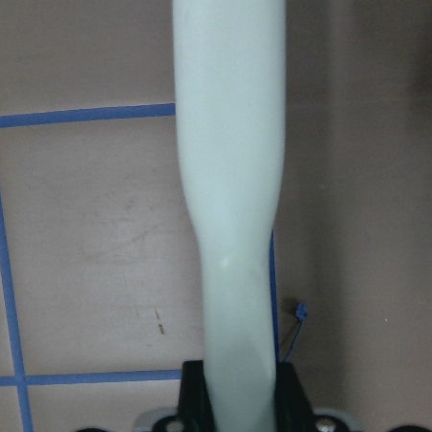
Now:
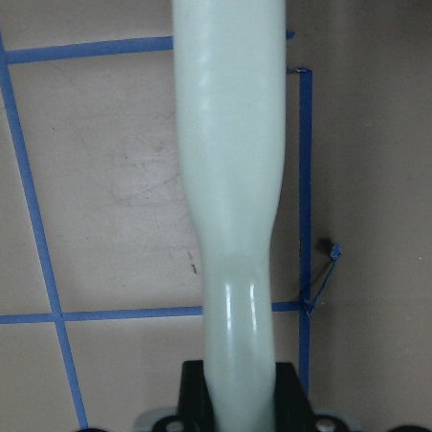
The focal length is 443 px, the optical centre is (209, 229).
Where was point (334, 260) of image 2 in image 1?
[300, 320]
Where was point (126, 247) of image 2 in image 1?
[93, 305]
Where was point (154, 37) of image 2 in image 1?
[126, 106]
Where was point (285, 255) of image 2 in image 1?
hidden
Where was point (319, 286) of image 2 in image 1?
[288, 347]
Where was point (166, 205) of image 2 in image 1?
[134, 263]
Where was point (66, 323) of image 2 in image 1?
[28, 387]
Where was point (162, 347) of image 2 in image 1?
[127, 415]
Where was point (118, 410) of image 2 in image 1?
out of view
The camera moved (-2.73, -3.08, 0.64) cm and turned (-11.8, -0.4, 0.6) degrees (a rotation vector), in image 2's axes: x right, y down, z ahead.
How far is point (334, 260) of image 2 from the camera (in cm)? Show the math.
Same point in image 1: (300, 320)
Lens distortion: small
With the camera's turn undone = (300, 320) rotated by (11.8, 0.4, -0.6) degrees = (302, 227)
Parallax in y = 227 - 260 = -33 px
Pixels from centre = 227 - 229 = -2 px
Depth = (focal length × move down - pixels from centre × move ahead) / parallax = (443 × (-3.08) - (-2) × 0.64) / (-33) = (-1364.44 - (-1.28)) / (-33) = -1363.16 / (-33) = 41.3 cm
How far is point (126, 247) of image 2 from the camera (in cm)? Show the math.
Same point in image 1: (93, 305)
Lens distortion: small
With the camera's turn undone = (93, 305) rotated by (11.8, 0.4, -0.6) degrees = (98, 214)
Parallax in y = 214 - 247 = -33 px
Pixels from centre = 214 - 229 = -15 px
Depth = (focal length × move down - pixels from centre × move ahead) / parallax = (443 × (-3.08) - (-15) × 0.64) / (-33) = (-1364.44 - (-9.6)) / (-33) = -1354.84 / (-33) = 41.1 cm
